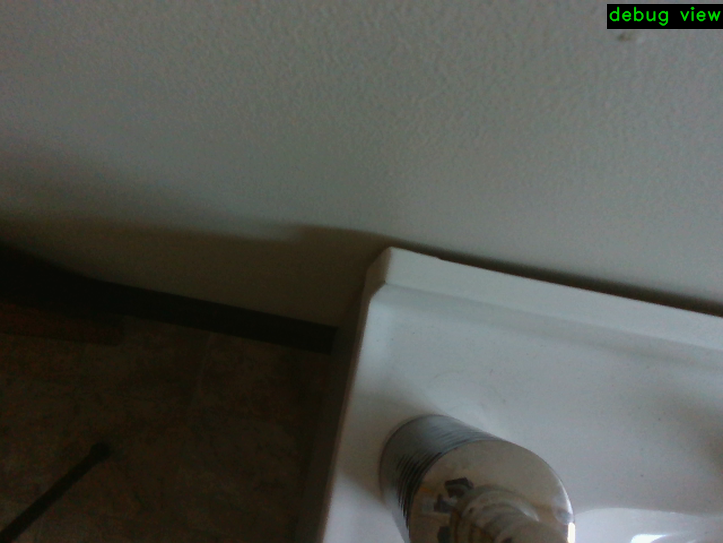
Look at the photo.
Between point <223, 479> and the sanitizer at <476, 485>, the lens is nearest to the sanitizer at <476, 485>.
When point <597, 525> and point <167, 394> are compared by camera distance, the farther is point <167, 394>.
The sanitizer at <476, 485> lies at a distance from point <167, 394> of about 100.8 centimetres.
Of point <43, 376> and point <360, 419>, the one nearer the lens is point <360, 419>.
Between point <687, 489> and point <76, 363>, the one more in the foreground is point <687, 489>.
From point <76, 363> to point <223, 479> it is 32.7 centimetres.
